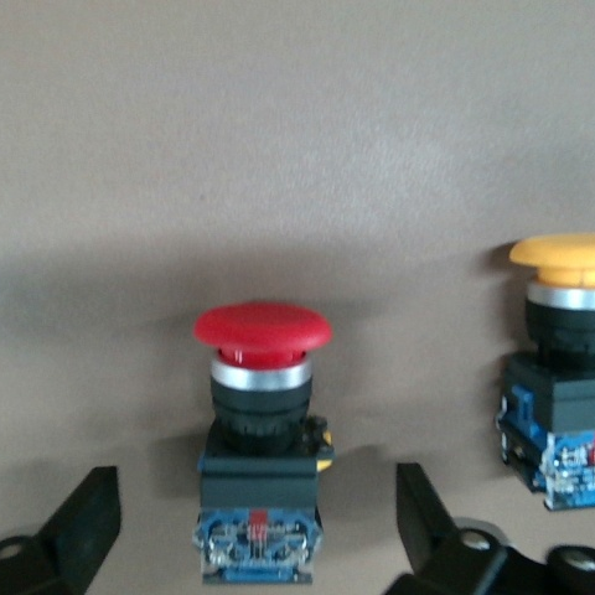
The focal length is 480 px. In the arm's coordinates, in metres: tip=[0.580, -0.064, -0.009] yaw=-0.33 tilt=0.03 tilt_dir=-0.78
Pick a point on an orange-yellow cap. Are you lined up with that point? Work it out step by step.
Orange-yellow cap: pixel (589, 253)
Going straight down, the gripper lands at: (257, 474)
Offset right in the picture ≈ 0.087 m
Offset up in the picture ≈ 0.075 m
Picture right, in the arm's axes = (cos(yaw), sin(yaw)) = (cos(-0.33), sin(-0.33)) = (0.946, -0.324)
Picture up, in the arm's axes = (-sin(yaw), cos(yaw)) = (0.324, 0.946)
Move = offset right × picture right + offset up × picture up = 0.087 × (0.946, -0.324) + 0.075 × (0.324, 0.946) = (0.107, 0.043) m
Goal = tip + move = (0.580, -0.064) + (0.107, 0.043) = (0.687, -0.021) m
Distance to move = √(0.107² + 0.043²) = 0.115 m
Lined up (within 0.02 m)? 0.115 ≥ 0.02, so no
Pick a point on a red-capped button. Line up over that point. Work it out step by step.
Red-capped button: pixel (262, 409)
Going straight down, the gripper lands at: (257, 474)
Offset right in the picture ≈ 0.003 m
Offset up in the picture ≈ 0.035 m
Picture right, in the arm's axes = (cos(yaw), sin(yaw)) = (cos(-0.33), sin(-0.33)) = (0.946, -0.324)
Picture up, in the arm's axes = (-sin(yaw), cos(yaw)) = (0.324, 0.946)
Move = offset right × picture right + offset up × picture up = 0.003 × (0.946, -0.324) + 0.035 × (0.324, 0.946) = (0.014, 0.032) m
Goal = tip + move = (0.580, -0.064) + (0.014, 0.032) = (0.594, -0.032) m
Distance to move = √(0.014² + 0.032²) = 0.035 m
Lined up before moving (within 0.02 m)? 0.035 ≥ 0.02, so no
